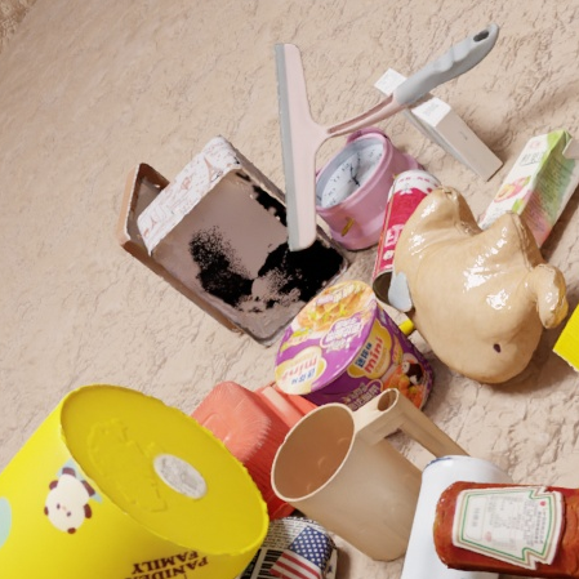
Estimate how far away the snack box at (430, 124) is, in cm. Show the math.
Endpoints: (385, 71), (494, 175)
Real span ≈ 14.7 cm
Span in the image = √((494 − 385)² + (175 − 71)²) = 151 px
Focal length ≈ 1180 px
Depth = focal length × real span ÷ span in the image = 1180 × 14.7 ÷ 151 = 114.9 cm
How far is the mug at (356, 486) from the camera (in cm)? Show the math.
Endpoints: (275, 453), (409, 538)
Real span ≈ 12.0 cm
Span in the image = √((409 − 275)² + (538 − 453)²) = 159 px
Depth = focal length × real span ÷ span in the image = 1180 × 12.0 ÷ 159 = 89.1 cm
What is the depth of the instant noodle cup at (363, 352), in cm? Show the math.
Endpoints: (274, 371), (433, 371)
Real span ≈ 13.4 cm
Span in the image = 433 − 274 = 159 px
Depth = focal length × real span ÷ span in the image = 1180 × 13.4 ÷ 159 = 99.4 cm
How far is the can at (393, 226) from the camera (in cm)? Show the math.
Endpoints: (418, 169), (387, 304)
Real span ≈ 12.9 cm
Span in the image = √((418 − 387)² + (304 − 169)²) = 139 px
Depth = focal length × real span ÷ span in the image = 1180 × 12.9 ÷ 139 = 109.5 cm
